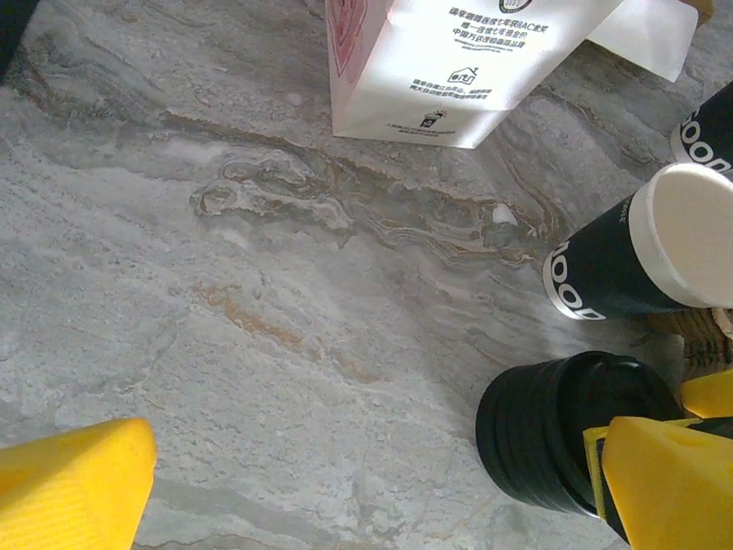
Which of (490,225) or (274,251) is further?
(490,225)

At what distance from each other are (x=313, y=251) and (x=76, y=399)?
0.510 ft

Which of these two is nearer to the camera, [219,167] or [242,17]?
[219,167]

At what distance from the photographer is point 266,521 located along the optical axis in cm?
24.4

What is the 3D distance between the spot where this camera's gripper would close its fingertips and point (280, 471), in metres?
0.185

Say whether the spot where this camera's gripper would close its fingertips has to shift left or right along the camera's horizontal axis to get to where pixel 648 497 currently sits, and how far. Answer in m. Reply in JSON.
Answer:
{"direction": "right", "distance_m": 0.048}

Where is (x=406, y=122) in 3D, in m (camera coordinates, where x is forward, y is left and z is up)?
(0.307, -0.023, 0.105)

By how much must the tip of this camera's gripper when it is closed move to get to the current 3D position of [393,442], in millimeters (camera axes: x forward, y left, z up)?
(183, -12, -68)

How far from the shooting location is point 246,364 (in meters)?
0.264

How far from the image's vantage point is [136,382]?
0.245 meters

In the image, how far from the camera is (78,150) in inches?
10.63

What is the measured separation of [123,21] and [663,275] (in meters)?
0.374

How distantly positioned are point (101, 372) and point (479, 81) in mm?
274

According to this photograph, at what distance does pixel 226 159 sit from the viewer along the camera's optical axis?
296 mm

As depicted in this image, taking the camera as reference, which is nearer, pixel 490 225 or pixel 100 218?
pixel 100 218

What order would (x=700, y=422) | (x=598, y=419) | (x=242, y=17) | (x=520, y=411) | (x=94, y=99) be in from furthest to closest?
(x=242, y=17), (x=94, y=99), (x=520, y=411), (x=598, y=419), (x=700, y=422)

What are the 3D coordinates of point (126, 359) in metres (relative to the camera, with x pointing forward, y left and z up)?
(0.247, 0.136, -0.046)

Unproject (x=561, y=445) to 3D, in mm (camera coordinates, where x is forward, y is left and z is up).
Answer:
(229, -97, -87)

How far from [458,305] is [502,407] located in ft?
0.249

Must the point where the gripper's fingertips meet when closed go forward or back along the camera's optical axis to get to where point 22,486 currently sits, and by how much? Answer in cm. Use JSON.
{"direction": "back", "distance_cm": 2.8}

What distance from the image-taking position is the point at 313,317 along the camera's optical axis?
0.284m

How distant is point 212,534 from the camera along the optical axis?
23.5 centimetres

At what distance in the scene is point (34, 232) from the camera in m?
0.251

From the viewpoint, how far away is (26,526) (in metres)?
0.061

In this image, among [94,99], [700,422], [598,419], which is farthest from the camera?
[94,99]

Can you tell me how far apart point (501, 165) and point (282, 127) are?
17.5 cm

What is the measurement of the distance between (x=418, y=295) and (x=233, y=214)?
0.438 ft
